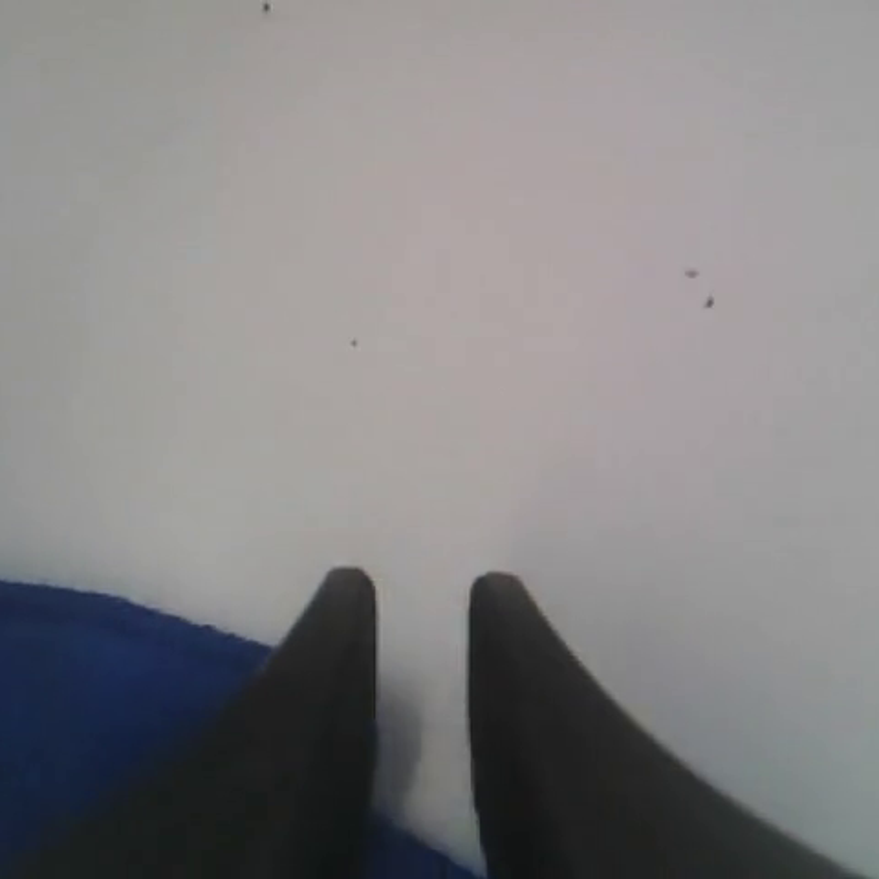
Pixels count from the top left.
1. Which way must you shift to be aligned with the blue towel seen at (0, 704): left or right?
Left
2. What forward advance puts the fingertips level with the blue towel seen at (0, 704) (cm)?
2.3 centimetres
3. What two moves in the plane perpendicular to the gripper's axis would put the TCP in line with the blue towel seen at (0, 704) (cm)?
Left: 6.9 centimetres and down: 2.8 centimetres
